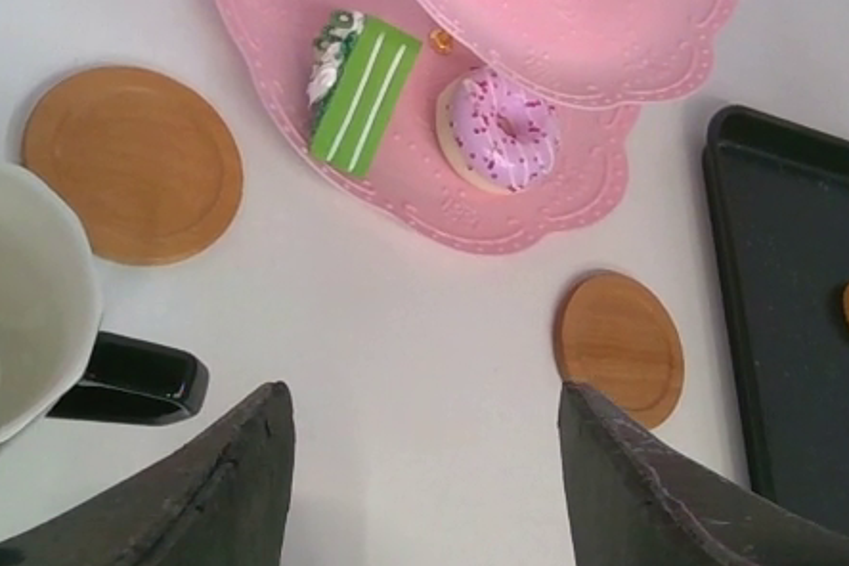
<question>whats the distance to the green cake slice seen at (366, 44) from the gripper fingers
Give it in m. Round it. Digits only.</question>
<answer>0.26</answer>
